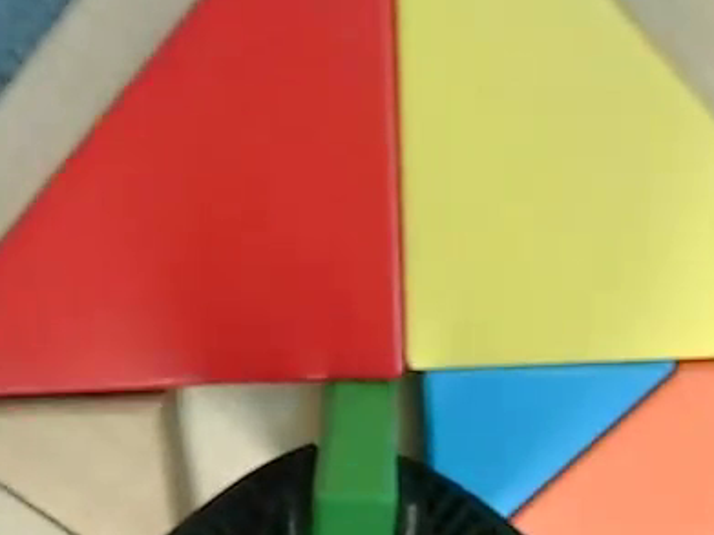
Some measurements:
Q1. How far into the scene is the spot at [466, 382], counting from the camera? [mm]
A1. Around 112 mm

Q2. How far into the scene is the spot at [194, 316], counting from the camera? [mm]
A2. Around 108 mm

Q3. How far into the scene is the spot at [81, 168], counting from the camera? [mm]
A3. Around 103 mm

